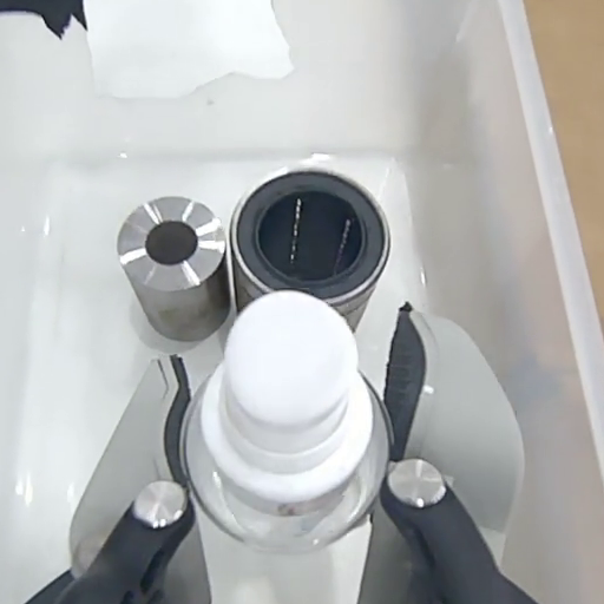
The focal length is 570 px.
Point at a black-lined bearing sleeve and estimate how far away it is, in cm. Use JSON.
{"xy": [313, 245], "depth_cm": 20.4}
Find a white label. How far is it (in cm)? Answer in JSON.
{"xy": [186, 35], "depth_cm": 21.1}
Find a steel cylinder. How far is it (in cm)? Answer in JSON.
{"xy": [172, 261], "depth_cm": 19.8}
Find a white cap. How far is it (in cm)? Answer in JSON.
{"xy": [293, 346], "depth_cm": 8.0}
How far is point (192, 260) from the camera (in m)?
0.199
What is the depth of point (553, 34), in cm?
31.0
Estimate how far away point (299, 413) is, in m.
0.079
